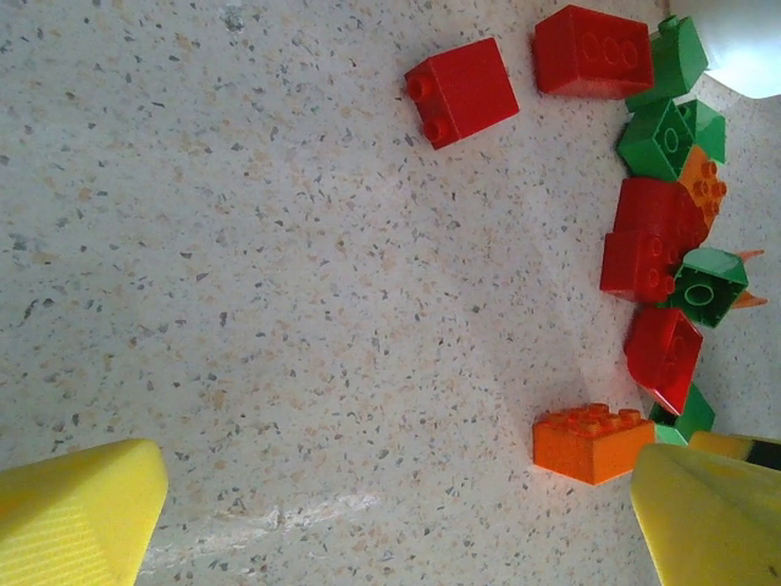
Query: If the orange brick at column 590, row 444 were nudged slightly to the left from the camera's view, would the orange brick at column 590, row 444 and the red lego at column 459, row 88 end up further apart or closer together?
Result: closer together
Query: To drag the green brick at column 654, row 147 toward the centre of the photo, which way should it be pulled, left or right?
Result: left
Query: If the green brick at column 654, row 147 is the target, which direction of camera turn would correct the aim, right or left?
Result: right
Query: If you covered the half of the photo that does show the orange brick at column 590, row 444, which half would stay visible, left or right?
Result: left
